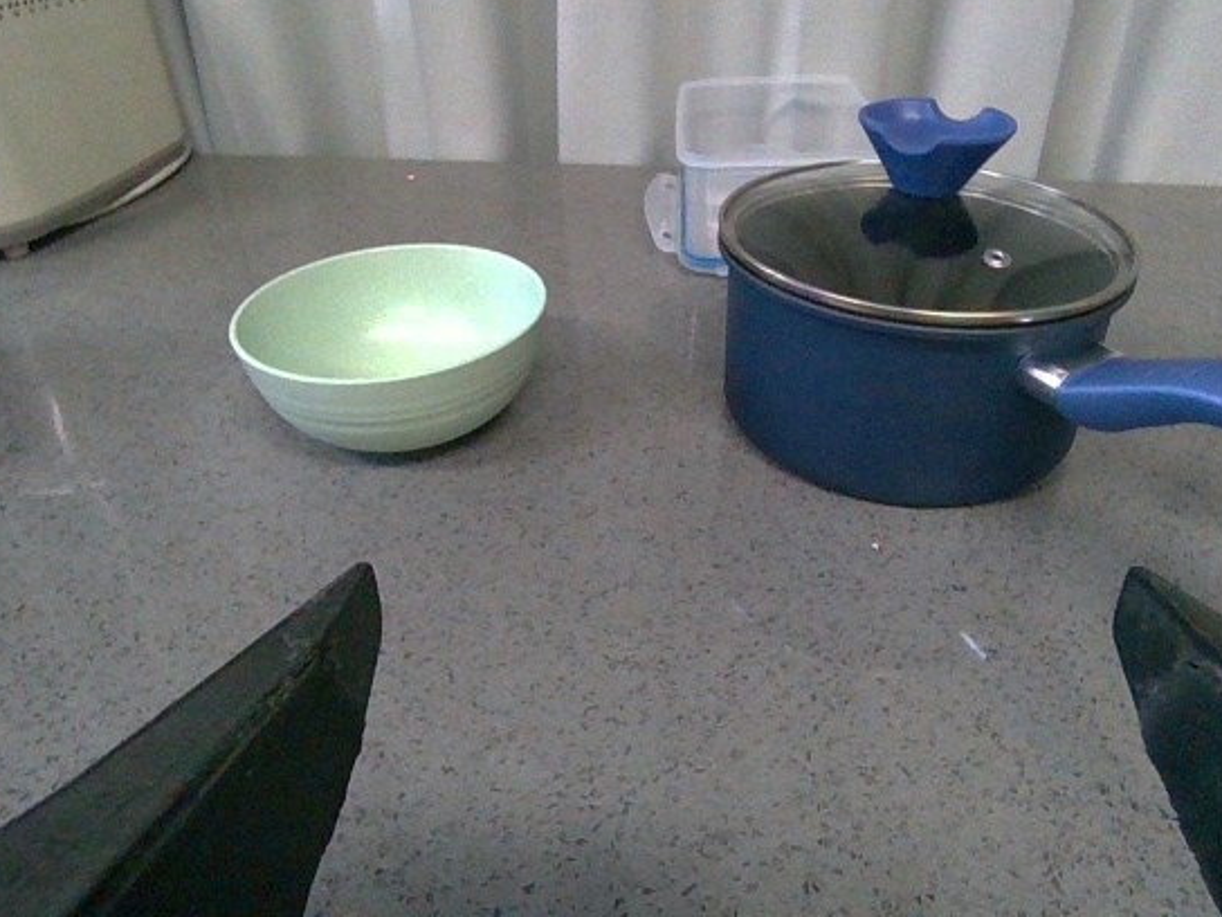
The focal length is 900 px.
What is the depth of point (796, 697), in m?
0.28
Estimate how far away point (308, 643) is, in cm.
8.3
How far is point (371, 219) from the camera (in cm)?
65.2
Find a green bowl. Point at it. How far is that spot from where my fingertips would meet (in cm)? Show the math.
Where the fingertips would meet: pixel (727, 589), depth ≈ 10.0 cm
Green bowl: pixel (389, 347), depth ≈ 44.7 cm
Forward = object depth - fingertip depth = 44.7 - 10.0 = 34.7 cm
Right of the fingertips ≈ -14.1 cm
Down from the fingertips ≈ -4.3 cm
Distance = √(forward² + right² + down²) = √(34.7² + (-14.1)² + (-4.3)²) = 37.7 cm
